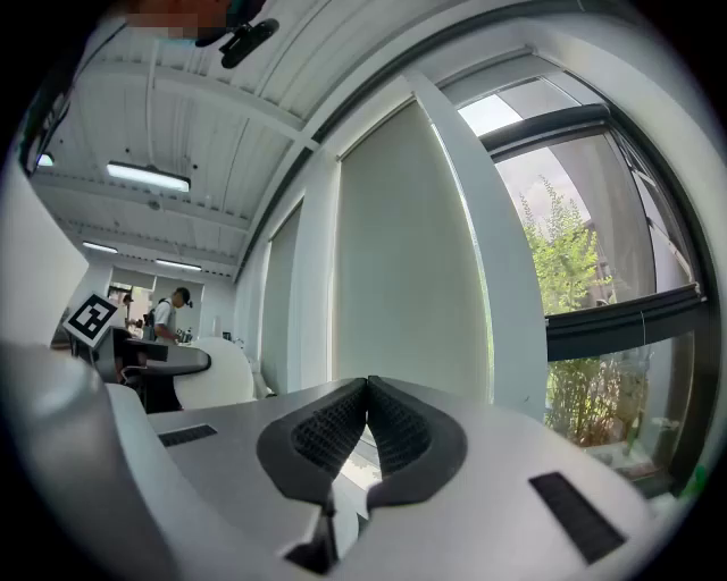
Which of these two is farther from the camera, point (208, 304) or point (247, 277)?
point (208, 304)

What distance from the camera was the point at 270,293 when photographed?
231.8cm

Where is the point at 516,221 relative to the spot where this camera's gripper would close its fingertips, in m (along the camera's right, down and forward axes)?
(0.315, -0.195, 0.160)

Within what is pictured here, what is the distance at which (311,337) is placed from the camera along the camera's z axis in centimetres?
93.0

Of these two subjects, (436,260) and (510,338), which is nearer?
(510,338)

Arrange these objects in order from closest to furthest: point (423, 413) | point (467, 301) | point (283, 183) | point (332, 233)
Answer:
point (423, 413) < point (467, 301) < point (332, 233) < point (283, 183)

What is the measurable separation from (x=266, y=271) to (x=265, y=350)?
4.170 ft

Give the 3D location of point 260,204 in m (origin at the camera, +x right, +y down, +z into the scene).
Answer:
(-1.540, -1.299, 2.181)

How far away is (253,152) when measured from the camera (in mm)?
1544

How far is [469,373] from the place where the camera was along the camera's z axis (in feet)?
1.507

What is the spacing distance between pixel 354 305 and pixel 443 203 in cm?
63.5

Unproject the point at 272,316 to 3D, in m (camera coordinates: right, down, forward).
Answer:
(-1.242, 0.330, 2.152)

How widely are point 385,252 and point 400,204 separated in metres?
0.255

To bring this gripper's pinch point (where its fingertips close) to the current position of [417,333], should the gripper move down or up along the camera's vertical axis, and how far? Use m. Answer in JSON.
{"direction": "down", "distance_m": 0.102}

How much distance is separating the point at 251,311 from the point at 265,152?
2.376 meters

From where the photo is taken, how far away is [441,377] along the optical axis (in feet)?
1.716

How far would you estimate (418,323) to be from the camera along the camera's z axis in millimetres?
624

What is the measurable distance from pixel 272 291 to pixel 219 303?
13.104 feet

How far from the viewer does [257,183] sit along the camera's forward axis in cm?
201.5

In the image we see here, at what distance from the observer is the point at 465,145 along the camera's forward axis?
0.358 meters

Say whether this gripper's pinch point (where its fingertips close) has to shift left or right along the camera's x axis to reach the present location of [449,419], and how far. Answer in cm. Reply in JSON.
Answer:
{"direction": "right", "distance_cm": 4.1}

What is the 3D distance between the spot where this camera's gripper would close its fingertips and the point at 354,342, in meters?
0.772

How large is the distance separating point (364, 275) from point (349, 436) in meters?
0.819

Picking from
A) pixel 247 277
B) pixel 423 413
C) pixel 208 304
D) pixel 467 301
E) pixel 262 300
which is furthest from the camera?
pixel 208 304

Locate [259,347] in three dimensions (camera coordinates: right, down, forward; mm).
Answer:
(-1634, 880, 2383)

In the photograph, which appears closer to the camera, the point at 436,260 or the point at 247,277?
the point at 436,260

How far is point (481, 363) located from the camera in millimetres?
442
